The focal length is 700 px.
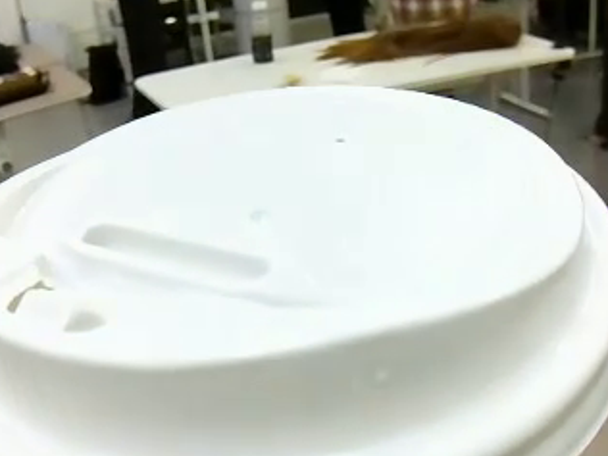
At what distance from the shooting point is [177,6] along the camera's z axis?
495.8 centimetres

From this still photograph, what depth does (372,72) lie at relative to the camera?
181.8 centimetres

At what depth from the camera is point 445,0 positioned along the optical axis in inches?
95.21

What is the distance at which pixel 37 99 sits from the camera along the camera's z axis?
194.0 centimetres

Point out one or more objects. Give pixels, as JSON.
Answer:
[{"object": "cup", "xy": [291, 362]}]

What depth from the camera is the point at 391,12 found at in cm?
250.8
